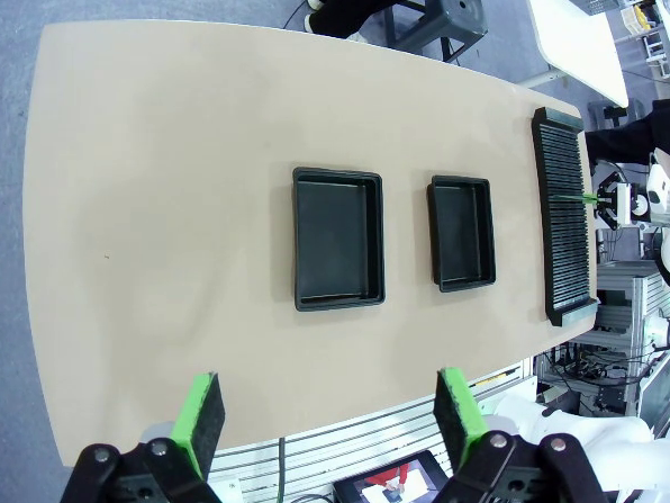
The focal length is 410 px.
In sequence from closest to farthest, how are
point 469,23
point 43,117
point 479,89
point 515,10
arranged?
point 43,117 < point 479,89 < point 469,23 < point 515,10

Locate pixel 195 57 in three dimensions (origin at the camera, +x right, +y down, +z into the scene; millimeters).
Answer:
(-190, -265, 487)

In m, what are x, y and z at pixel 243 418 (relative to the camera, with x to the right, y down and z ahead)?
(-0.126, 0.230, 0.517)

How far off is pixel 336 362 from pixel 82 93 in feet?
1.694

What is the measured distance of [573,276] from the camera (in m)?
0.838

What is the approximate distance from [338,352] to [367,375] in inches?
2.55

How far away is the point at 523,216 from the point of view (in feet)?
2.558

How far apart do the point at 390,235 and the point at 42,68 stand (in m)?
0.567

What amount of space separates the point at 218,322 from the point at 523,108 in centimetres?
75.7

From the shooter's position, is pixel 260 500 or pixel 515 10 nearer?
pixel 260 500

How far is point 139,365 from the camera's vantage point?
0.457 meters

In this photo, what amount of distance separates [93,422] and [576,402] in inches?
113.31

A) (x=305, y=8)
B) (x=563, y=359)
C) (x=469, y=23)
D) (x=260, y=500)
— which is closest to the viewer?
(x=260, y=500)

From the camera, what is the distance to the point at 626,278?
1610mm

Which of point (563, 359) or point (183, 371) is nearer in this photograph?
point (183, 371)

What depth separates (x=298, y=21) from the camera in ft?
4.857

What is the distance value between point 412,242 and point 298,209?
214 mm

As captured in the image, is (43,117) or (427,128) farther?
(427,128)

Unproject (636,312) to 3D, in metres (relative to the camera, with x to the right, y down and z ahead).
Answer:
(1.405, 0.277, 1.498)

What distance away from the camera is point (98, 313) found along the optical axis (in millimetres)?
435

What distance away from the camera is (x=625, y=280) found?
5.295 feet

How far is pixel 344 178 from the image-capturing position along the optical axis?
0.566 meters

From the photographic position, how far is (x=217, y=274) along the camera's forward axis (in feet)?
1.659
